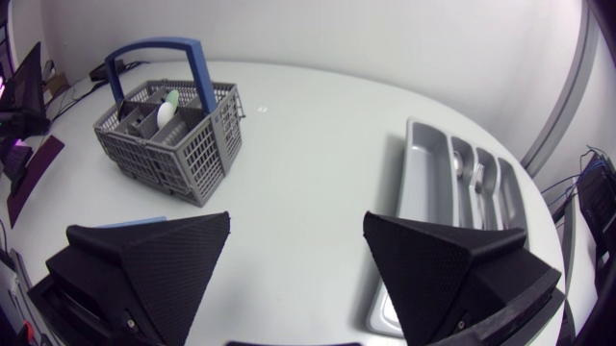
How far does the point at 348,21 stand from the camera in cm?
51.4

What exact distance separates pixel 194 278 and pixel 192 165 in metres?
0.201

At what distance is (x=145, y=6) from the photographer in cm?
55.6

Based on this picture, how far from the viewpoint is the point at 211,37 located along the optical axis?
0.641 meters

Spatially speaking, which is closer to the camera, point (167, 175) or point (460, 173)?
point (167, 175)

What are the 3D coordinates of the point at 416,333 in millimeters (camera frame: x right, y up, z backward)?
(46, -67, -57)

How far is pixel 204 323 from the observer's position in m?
0.179

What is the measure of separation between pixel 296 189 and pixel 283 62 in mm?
501

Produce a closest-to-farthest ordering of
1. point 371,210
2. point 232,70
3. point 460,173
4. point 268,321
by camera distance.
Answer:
point 268,321 < point 371,210 < point 460,173 < point 232,70

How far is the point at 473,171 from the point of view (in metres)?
0.304

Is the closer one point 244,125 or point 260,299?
point 260,299

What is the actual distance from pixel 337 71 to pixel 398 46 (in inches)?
8.29

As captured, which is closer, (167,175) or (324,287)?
(324,287)

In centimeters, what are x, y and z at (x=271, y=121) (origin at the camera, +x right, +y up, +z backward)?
(-5.5, 8.2, -43.5)

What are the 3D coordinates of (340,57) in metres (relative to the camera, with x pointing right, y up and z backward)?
(0.124, 0.317, -0.600)

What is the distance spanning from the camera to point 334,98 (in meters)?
0.510

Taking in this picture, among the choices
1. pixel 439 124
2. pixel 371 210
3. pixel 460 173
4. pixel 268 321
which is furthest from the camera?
pixel 439 124

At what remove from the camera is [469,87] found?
1.705 ft

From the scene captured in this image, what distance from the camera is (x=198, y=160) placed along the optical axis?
0.849ft

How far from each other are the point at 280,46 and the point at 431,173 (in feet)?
1.840

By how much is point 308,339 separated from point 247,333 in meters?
0.065

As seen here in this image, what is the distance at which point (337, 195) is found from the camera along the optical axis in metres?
0.316

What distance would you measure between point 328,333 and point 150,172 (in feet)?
1.033
